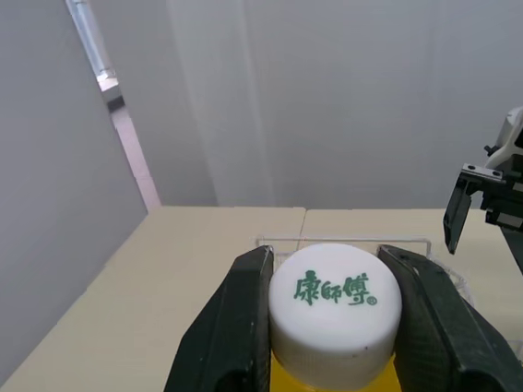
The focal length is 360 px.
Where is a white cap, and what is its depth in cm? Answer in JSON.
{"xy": [335, 300], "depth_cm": 7.8}
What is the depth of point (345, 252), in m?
0.090
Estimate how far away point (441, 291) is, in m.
0.071
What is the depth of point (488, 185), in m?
0.274
